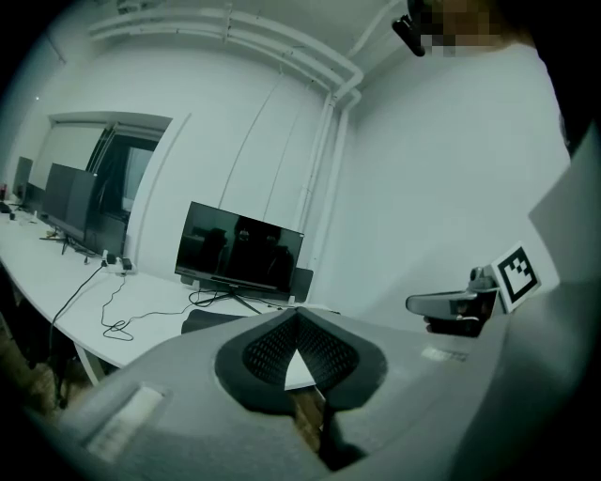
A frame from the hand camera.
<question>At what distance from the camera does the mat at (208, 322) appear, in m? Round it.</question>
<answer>The camera is 0.46 meters from the mat at (208, 322).</answer>
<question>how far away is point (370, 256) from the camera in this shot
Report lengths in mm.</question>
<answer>907 millimeters.</answer>
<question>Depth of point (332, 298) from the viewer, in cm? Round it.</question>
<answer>It's about 110 centimeters away.</answer>
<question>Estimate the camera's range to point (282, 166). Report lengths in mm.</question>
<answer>About 1003 millimeters.</answer>
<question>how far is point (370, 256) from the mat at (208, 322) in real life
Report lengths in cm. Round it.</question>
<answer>The distance is about 98 centimeters.</answer>
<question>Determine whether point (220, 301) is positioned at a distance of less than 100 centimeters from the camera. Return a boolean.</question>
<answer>True</answer>
